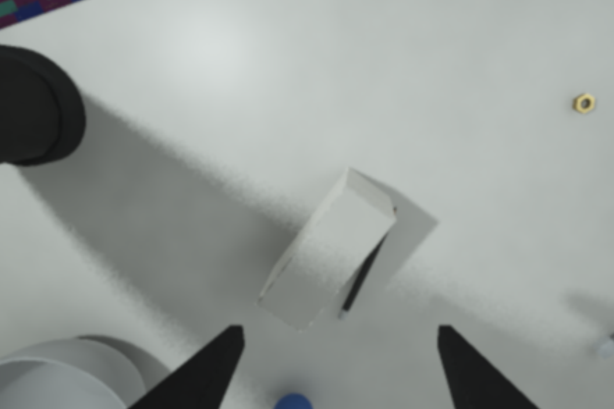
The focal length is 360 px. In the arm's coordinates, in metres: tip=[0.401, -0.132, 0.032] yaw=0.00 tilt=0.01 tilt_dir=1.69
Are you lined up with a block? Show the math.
Block: at (327, 251)
Where the gripper would land: (348, 238)
Gap right in the image ≈ -0.015 m
Gap up in the image ≈ -0.010 m
Image right, in the arm's axes = (cos(yaw), sin(yaw)) = (cos(0.00), sin(0.00)) = (1.000, 0.000)
Image up, in the arm's axes = (-sin(yaw), cos(yaw)) = (0.000, 1.000)
Move = gap right × image right + gap up × image up = -0.015 × (1.000, 0.000) + (-0.010) × (0.000, 1.000) = (-0.015, -0.010) m
Goal = tip + move = (0.401, -0.132) + (-0.015, -0.010) = (0.386, -0.142) m
Distance to move = √((-0.015)² + (-0.010)²) = 0.018 m
Lined up (within 0.02 m)? 0.018 < 0.02, so yes
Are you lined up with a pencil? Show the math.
Pencil: at (359, 280)
Where the gripper would land: (348, 238)
Gap right in the image ≈ 0.008 m
Gap up in the image ≈ -0.065 m
Image right, in the arm's axes = (cos(yaw), sin(yaw)) = (cos(0.00), sin(0.00)) = (1.000, 0.000)
Image up, in the arm's axes = (-sin(yaw), cos(yaw)) = (0.000, 1.000)
Move = gap right × image right + gap up × image up = 0.008 × (1.000, 0.000) + (-0.065) × (0.000, 1.000) = (0.008, -0.065) m
Goal = tip + move = (0.401, -0.132) + (0.008, -0.065) = (0.409, -0.197) m
Distance to move = √(0.008² + (-0.065)²) = 0.065 m
Lined up (within 0.02 m)? 0.065 ≥ 0.02, so no
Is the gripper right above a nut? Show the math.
Nut: at (586, 106)
Where the gripper would land: (348, 238)
Gap right in the image ≈ 0.187 m
Gap up in the image ≈ 0.088 m
Image right, in the arm's axes = (cos(yaw), sin(yaw)) = (cos(0.00), sin(0.00)) = (1.000, 0.000)
Image up, in the arm's axes = (-sin(yaw), cos(yaw)) = (0.000, 1.000)
Move = gap right × image right + gap up × image up = 0.187 × (1.000, 0.000) + 0.088 × (0.000, 1.000) = (0.187, 0.088) m
Goal = tip + move = (0.401, -0.132) + (0.187, 0.088) = (0.588, -0.044) m
Distance to move = √(0.187² + 0.088²) = 0.207 m
Lined up (within 0.02 m)? 0.207 ≥ 0.02, so no
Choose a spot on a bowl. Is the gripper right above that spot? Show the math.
Bowl: at (49, 401)
Where the gripper would land: (348, 238)
Gap right in the image ≈ -0.305 m
Gap up in the image ≈ -0.198 m
Image right, in the arm's axes = (cos(yaw), sin(yaw)) = (cos(0.00), sin(0.00)) = (1.000, 0.000)
Image up, in the arm's axes = (-sin(yaw), cos(yaw)) = (0.000, 1.000)
Move = gap right × image right + gap up × image up = -0.305 × (1.000, 0.000) + (-0.198) × (0.000, 1.000) = (-0.305, -0.198) m
Goal = tip + move = (0.401, -0.132) + (-0.305, -0.198) = (0.096, -0.330) m
Distance to move = √((-0.305)² + (-0.198)²) = 0.364 m
Lined up (within 0.02 m)? 0.364 ≥ 0.02, so no
